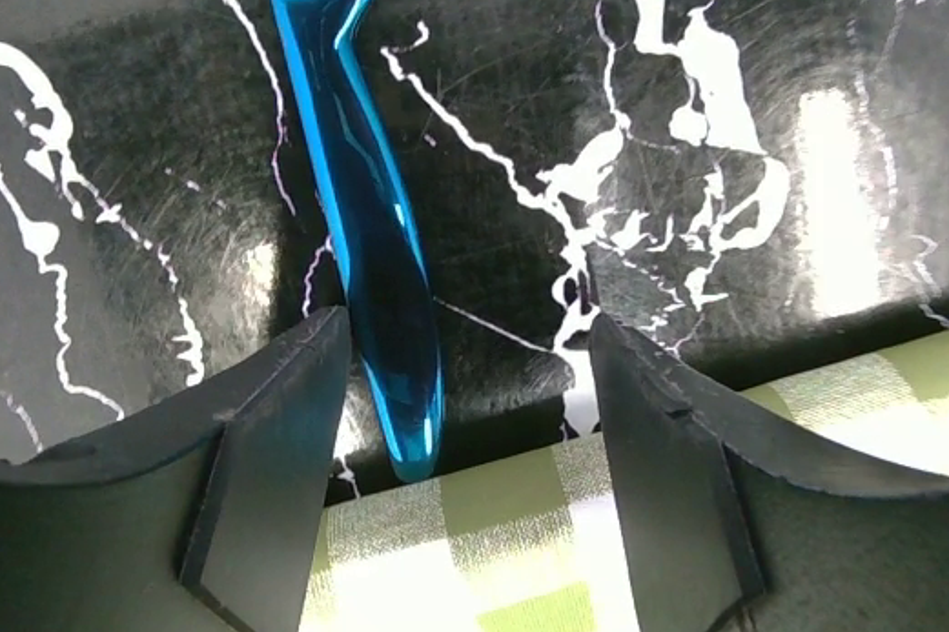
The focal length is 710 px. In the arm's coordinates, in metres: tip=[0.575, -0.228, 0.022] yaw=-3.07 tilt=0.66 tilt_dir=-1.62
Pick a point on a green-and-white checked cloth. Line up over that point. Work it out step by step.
Green-and-white checked cloth: pixel (487, 567)
Spot straight below the gripper: (464, 321)
Offset right in the image ≈ 0.004 m
Offset up in the image ≈ -0.047 m
Image right, in the arm's axes = (cos(yaw), sin(yaw)) = (cos(-3.07), sin(-3.07)) = (-0.997, -0.072)
Image up, in the arm's axes = (-sin(yaw), cos(yaw)) = (0.072, -0.997)
Move = offset right × image right + offset up × image up = 0.004 × (-0.997, -0.072) + (-0.047) × (0.072, -0.997) = (-0.007, 0.047) m
New position = tip + move = (0.575, -0.228) + (-0.007, 0.047) = (0.568, -0.181) m
Distance to move = √((-0.007)² + 0.047²) = 0.048 m
Already lined up (within 0.02 m)? 0.048 ≥ 0.02, so no
